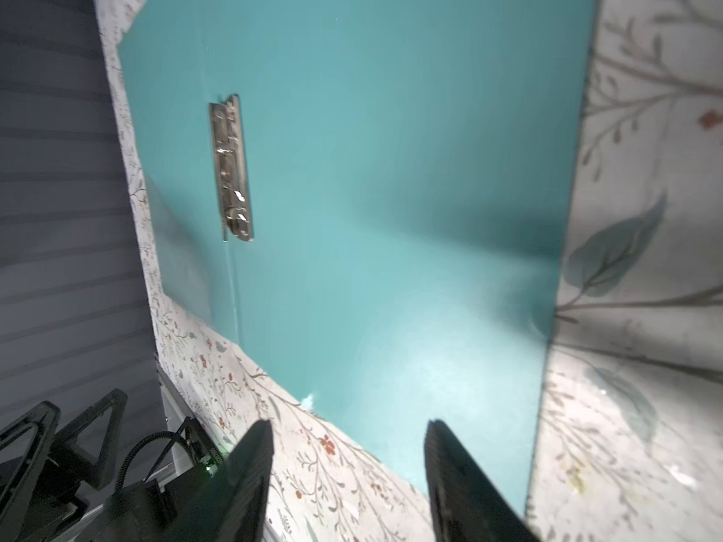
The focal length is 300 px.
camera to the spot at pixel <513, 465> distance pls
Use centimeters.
12.7
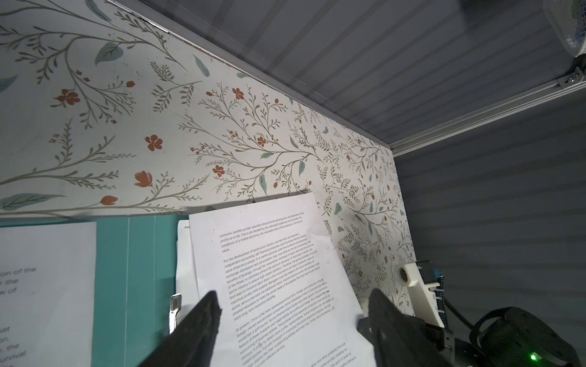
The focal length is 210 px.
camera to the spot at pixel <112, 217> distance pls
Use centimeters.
18.5
